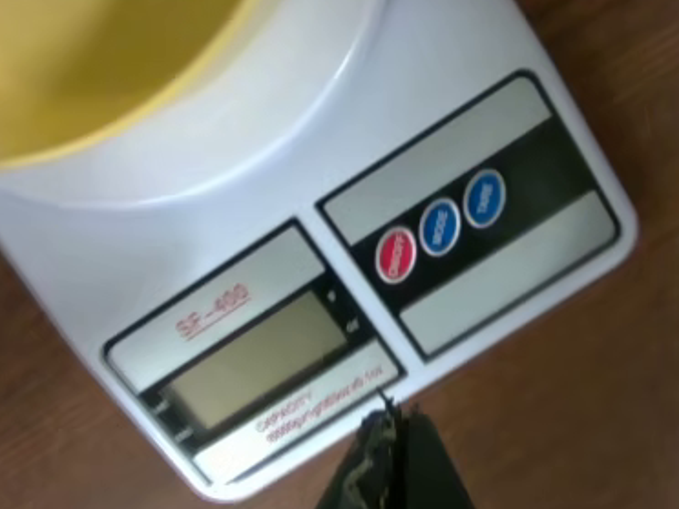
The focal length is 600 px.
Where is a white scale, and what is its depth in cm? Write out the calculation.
Pixel: (292, 247)
Opposite edges: (71, 344), (534, 35)
Size in pixels = sqrt((534 - 71)^2 + (344 - 35)^2) = 557 px
Real size ≈ 15.2 cm
Depth = focal length * real size / size in pixels = 600 * 15.2 / 557 = 16.4 cm
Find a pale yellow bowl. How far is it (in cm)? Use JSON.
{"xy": [30, 19], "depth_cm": 13.5}
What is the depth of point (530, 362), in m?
0.186
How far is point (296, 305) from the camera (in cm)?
16.5
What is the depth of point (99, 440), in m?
0.191
